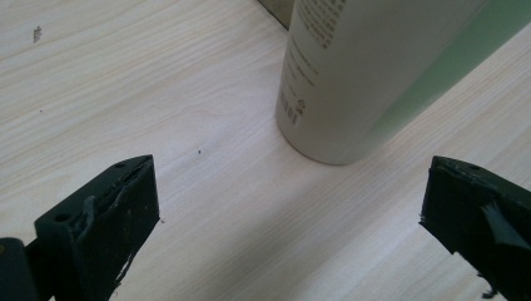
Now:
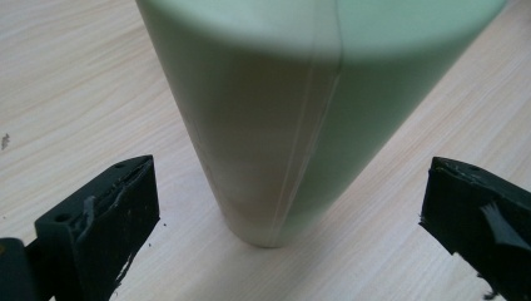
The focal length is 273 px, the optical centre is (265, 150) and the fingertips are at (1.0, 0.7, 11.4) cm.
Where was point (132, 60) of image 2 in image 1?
out of view
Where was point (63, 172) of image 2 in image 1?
[102, 71]
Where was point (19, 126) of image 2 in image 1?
[51, 19]
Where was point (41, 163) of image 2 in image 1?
[78, 60]
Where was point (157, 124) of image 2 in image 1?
[205, 30]
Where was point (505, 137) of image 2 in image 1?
out of view
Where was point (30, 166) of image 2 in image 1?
[66, 61]
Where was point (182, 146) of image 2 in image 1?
[233, 55]
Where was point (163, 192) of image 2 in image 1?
[212, 100]
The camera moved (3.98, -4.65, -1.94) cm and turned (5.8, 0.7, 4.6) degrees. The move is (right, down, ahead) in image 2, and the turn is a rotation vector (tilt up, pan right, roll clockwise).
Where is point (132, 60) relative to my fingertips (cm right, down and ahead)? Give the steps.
In image 1: out of view, so can't triangulate
Estimated depth ~ 28.2 cm
Right of the camera ~ -13.9 cm
Down from the camera ~ -9.4 cm
Offset = (right, down, depth) - fingertips = (-13.9, -9.4, 28.2) - (1.0, 0.7, 11.4) = (-14.9, -10.1, 16.8) cm
Would the fingertips close on that exact spot? no
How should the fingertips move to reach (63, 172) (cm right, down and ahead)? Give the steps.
In image 1: (102, 71)
Lens distortion: small
With the camera's turn undone = (102, 71) rotated by (-5.8, -0.7, -4.6) degrees = (96, 113)
Parallax in y = 113 - 172 = -59 px
Pixels from centre = 113 - 150 = -37 px
Depth = (focal length * move down - pixels from centre * move ahead) / parallax = (273 * (-4.65) - (-37) * (-1.94)) / (-59) = (-1269.45 - 71.78) / (-59) = -1341.23 / (-59) = 22.7 cm
Right of the camera ~ -17.0 cm
Down from the camera ~ 1.8 cm
Offset = (right, down, depth) - fingertips = (-17.0, 1.8, 22.7) - (1.0, 0.7, 11.4) = (-18.0, 1.1, 11.3) cm
Would the fingertips close on that exact spot? no
